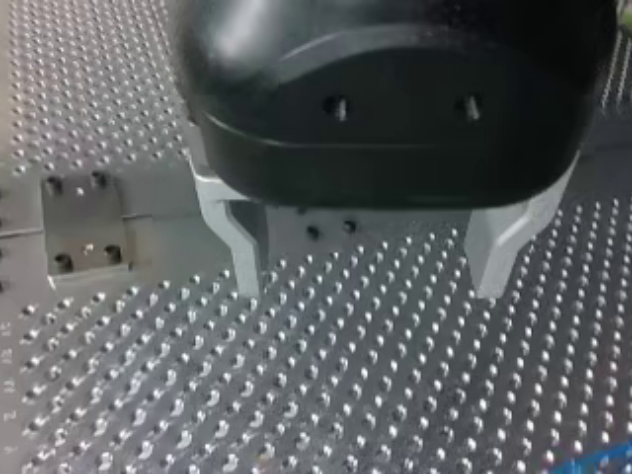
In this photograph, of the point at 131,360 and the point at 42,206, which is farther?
the point at 42,206

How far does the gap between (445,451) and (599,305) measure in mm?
178

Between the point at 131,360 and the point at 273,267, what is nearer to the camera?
the point at 131,360

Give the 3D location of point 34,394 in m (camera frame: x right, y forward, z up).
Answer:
(-0.155, 0.331, -0.086)

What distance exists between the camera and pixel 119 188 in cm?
45.5

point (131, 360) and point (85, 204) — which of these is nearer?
point (131, 360)

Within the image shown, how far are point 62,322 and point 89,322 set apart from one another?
0.016 m

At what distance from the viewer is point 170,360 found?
352 millimetres

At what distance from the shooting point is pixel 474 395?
357mm

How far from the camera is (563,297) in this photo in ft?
1.392

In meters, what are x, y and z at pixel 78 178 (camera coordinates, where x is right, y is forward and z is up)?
(-0.176, 0.450, 0.043)

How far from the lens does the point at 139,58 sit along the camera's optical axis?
0.591m

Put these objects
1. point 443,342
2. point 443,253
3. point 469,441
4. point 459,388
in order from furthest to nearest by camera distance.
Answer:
1. point 443,253
2. point 443,342
3. point 459,388
4. point 469,441

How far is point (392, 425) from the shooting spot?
1.106 ft

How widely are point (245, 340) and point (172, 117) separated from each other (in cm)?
24.6

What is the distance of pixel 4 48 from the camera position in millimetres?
576

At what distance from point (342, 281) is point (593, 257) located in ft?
0.658

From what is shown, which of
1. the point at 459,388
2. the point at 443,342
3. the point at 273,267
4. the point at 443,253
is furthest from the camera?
the point at 443,253

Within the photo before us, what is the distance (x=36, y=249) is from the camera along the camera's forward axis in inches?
15.81

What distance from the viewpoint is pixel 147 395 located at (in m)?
0.334

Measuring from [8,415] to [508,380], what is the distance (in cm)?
28.6

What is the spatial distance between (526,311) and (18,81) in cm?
46.6

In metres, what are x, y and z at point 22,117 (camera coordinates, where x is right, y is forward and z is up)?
(-0.241, 0.503, 0.098)
